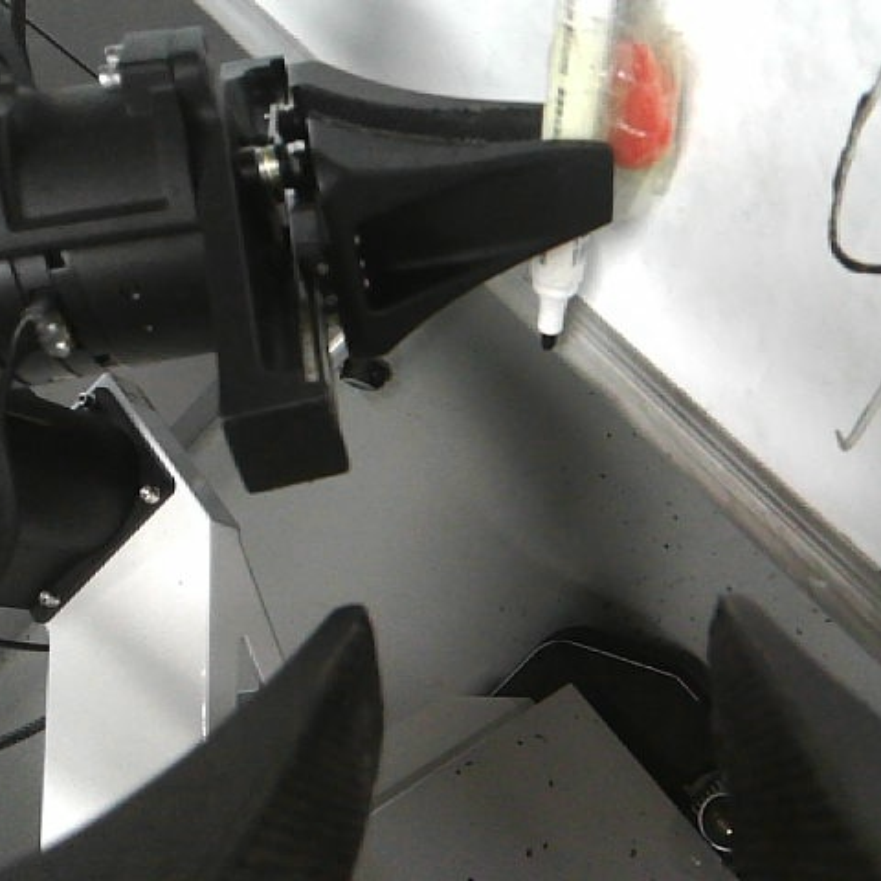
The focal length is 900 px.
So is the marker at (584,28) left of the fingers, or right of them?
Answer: right
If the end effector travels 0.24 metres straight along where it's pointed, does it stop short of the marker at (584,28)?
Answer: nope
